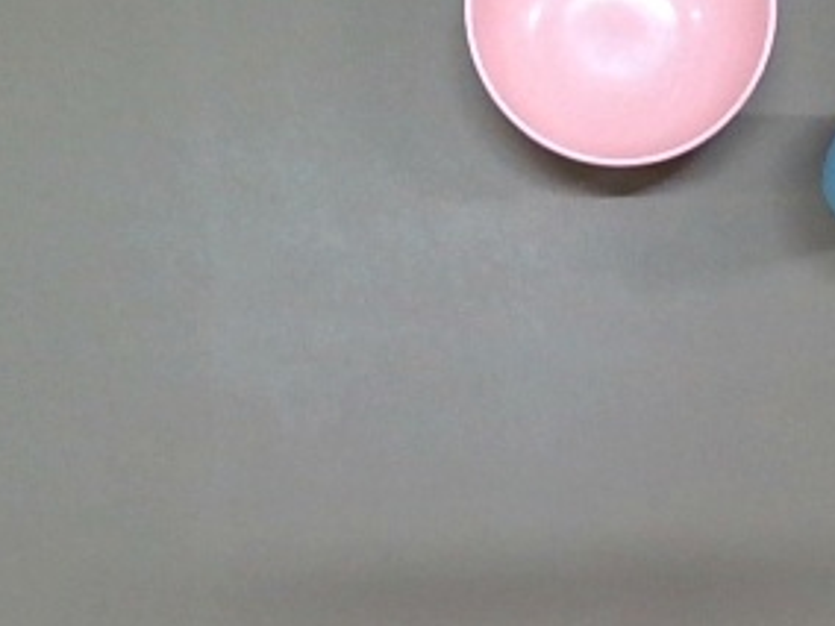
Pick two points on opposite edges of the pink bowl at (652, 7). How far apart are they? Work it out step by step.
Actual size ≈ 13.4 cm
Edge pixels: (466, 7), (774, 7)
Size in pixels = 774 − 466 = 308 px
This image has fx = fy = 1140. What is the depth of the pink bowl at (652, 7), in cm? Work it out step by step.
Distance = focal length × actual size / size in pixels = 1140 × 13.4 / 308 = 49.6 cm
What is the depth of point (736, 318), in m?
0.55
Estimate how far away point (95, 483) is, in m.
0.56
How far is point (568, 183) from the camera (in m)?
0.55
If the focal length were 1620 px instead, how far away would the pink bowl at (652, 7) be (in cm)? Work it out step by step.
Distance = focal length × actual size / size in pixels = 1620 × 13.4 / 308 = 70.5 cm
